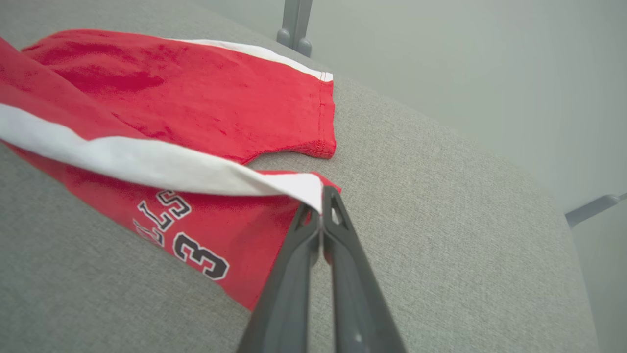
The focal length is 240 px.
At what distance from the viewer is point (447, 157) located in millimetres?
301

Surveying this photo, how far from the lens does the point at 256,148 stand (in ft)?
0.724

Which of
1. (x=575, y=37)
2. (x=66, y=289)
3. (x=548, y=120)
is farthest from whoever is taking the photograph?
(x=548, y=120)

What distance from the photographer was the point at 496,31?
48.9 cm

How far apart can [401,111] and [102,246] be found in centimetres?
35.3

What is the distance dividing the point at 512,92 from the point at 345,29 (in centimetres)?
43.1

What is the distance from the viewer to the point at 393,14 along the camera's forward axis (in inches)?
21.51

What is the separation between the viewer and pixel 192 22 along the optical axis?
0.338m

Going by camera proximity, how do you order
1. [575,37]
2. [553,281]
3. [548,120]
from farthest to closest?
[548,120] > [575,37] > [553,281]

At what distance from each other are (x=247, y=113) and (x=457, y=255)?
0.242 metres

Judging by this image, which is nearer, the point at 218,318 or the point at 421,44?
the point at 218,318

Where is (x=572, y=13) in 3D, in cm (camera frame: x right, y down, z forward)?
(49.1, -30.8, 41.9)

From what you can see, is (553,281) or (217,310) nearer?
(217,310)

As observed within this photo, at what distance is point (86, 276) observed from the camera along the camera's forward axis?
5.85 inches

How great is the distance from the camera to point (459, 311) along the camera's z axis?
0.192 metres

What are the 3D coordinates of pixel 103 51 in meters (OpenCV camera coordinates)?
(-0.199, -0.119, 0.220)

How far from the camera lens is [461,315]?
7.47 inches

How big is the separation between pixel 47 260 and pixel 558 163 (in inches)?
37.62

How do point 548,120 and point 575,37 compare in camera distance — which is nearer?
point 575,37

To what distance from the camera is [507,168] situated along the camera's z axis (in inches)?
13.16

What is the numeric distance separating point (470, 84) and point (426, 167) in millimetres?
451

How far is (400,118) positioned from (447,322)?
9.42 inches

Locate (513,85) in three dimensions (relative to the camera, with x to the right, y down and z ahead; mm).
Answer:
(464, -211, 544)
